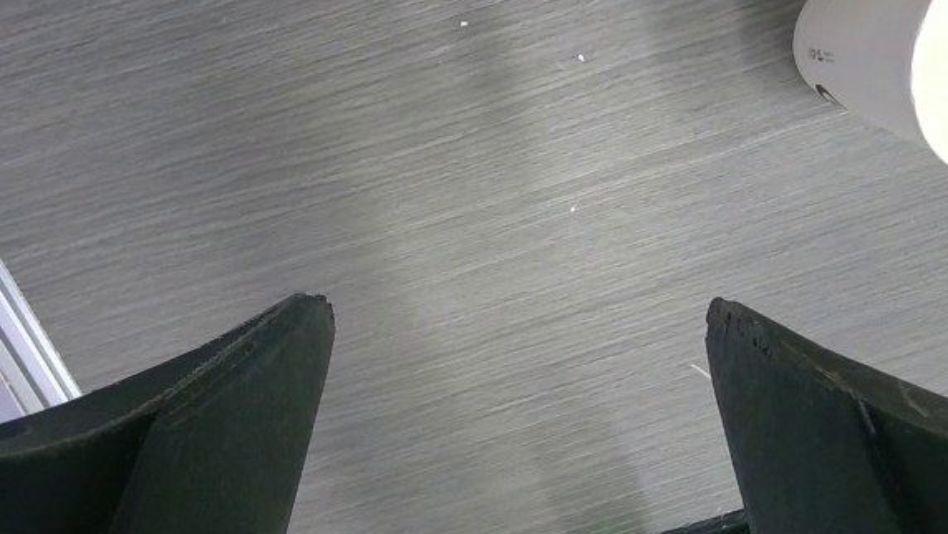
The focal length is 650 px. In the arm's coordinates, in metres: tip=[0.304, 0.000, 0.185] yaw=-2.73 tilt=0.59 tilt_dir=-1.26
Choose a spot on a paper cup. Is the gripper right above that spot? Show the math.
Paper cup: pixel (933, 40)
Going straight down, the gripper lands at: (494, 163)
Error right in the image ≈ 0.136 m
Error up in the image ≈ 0.059 m
Image right, in the arm's axes = (cos(yaw), sin(yaw)) = (cos(-2.73), sin(-2.73)) = (-0.916, -0.400)
Image up, in the arm's axes = (-sin(yaw), cos(yaw)) = (0.400, -0.916)
Move = error right × image right + error up × image up = 0.136 × (-0.916, -0.400) + 0.059 × (0.400, -0.916) = (-0.101, -0.108) m
Goal = tip + move = (0.304, 0.000) + (-0.101, -0.108) = (0.203, -0.108) m
Length of the move = √((-0.101)² + (-0.108)²) = 0.148 m
Lined up (within 0.02 m)? 0.148 ≥ 0.02, so no
